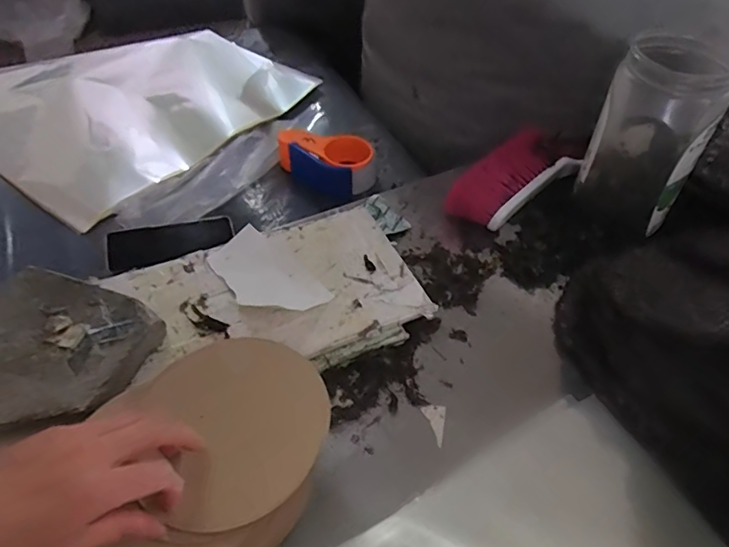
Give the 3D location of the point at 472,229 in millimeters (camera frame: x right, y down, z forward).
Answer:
(138, -56, 669)

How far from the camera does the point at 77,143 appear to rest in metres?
1.067

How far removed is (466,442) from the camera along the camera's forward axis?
18.89 inches

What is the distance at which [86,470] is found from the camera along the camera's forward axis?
31.5 cm

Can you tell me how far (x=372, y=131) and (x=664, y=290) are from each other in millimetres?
600

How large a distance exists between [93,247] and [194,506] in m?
0.554

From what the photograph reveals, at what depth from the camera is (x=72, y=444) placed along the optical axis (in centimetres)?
32.3

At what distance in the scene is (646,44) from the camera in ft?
1.856

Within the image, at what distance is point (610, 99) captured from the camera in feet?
1.922

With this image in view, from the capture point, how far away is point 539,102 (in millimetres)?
763

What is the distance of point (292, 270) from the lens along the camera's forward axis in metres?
0.580

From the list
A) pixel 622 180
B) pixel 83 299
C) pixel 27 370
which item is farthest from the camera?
pixel 622 180

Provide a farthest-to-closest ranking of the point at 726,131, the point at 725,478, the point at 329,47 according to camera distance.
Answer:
the point at 329,47 → the point at 726,131 → the point at 725,478

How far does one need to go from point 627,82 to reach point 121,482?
1.974 ft

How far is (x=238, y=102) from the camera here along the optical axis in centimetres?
118.7

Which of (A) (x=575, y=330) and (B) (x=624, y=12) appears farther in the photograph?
(B) (x=624, y=12)

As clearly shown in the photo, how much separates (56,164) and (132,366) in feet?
2.701

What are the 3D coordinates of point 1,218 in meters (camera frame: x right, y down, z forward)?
(-0.532, -0.080, 0.809)

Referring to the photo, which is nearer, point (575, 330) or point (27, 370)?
point (27, 370)

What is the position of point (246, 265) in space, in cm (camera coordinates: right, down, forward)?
(-12.5, -0.8, 57.4)

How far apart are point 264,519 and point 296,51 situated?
1.025 metres

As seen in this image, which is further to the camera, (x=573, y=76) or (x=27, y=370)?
(x=573, y=76)

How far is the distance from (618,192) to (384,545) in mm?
476
